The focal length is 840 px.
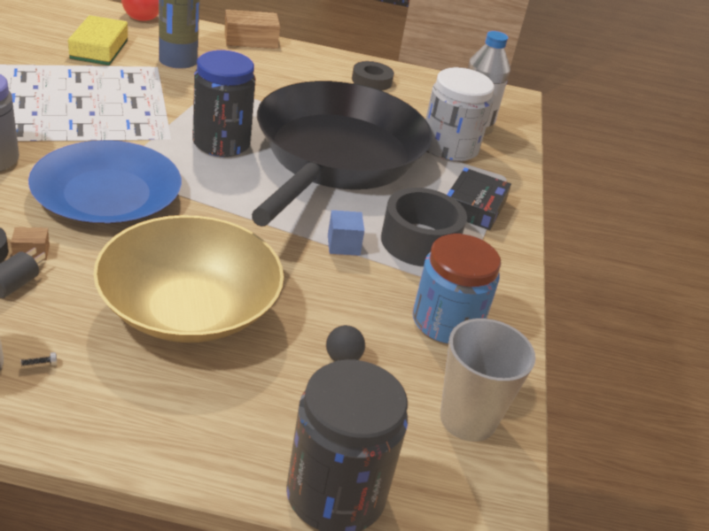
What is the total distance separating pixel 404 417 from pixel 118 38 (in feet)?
2.905

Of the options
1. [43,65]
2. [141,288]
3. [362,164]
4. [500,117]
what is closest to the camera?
[141,288]

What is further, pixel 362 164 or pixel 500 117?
pixel 500 117

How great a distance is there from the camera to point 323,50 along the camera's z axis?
141.9 centimetres

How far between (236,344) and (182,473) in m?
0.164

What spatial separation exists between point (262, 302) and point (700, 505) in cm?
134.7

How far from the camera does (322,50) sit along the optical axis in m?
1.415

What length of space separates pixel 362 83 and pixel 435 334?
1.877ft

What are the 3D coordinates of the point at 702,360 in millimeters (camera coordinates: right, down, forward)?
(899, 246, 2181)

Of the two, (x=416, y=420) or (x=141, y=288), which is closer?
(x=416, y=420)

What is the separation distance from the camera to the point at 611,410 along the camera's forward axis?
1.992 meters

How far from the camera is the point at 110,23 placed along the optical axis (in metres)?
1.305

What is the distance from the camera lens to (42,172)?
99.7 centimetres

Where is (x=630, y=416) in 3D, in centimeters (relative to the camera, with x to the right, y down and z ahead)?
(65.0, 35.6, 198.5)

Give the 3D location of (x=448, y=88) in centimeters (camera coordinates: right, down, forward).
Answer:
(12.6, -23.7, 113.0)

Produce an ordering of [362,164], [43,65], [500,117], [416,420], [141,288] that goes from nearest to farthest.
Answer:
[416,420] → [141,288] → [362,164] → [43,65] → [500,117]

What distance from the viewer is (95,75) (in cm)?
123.4

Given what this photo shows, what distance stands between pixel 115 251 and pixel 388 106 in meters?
0.509

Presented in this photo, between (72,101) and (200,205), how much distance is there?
0.294m

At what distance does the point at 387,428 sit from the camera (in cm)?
62.7

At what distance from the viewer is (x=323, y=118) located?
122.6 centimetres

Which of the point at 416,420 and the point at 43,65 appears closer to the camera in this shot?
the point at 416,420

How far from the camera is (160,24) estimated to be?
4.130 ft
